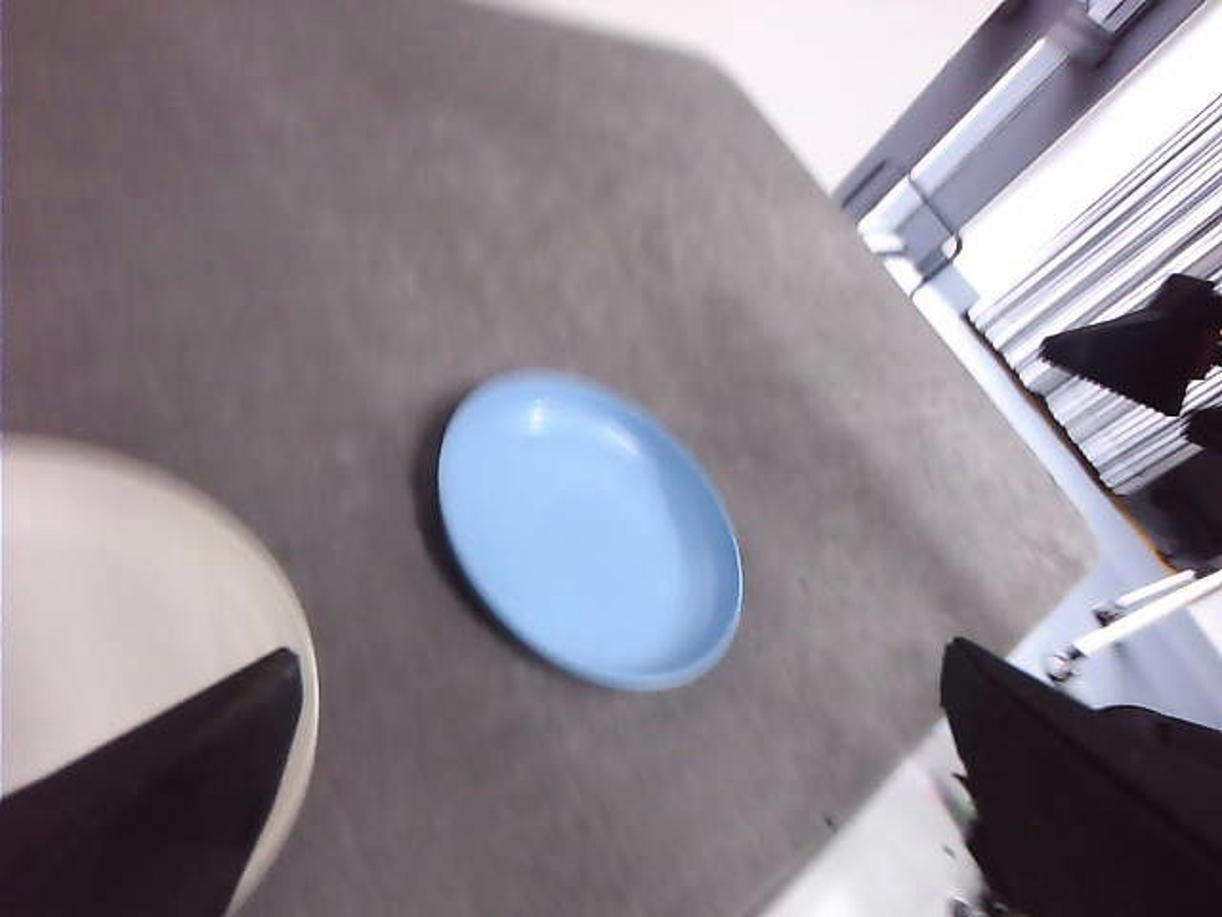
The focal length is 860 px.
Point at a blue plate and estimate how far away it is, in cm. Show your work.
Pixel: (587, 526)
Edge pixels: (462, 404), (716, 658)
Size in the image = √((716 - 462)² + (658 - 404)²) = 359 px
True size ≈ 19.9 cm
Distance from the camera = focal length · true size / size in the image = 860 · 19.9 / 359 = 47.7 cm
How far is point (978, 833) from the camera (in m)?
0.542
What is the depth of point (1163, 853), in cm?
7.8
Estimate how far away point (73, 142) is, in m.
0.461
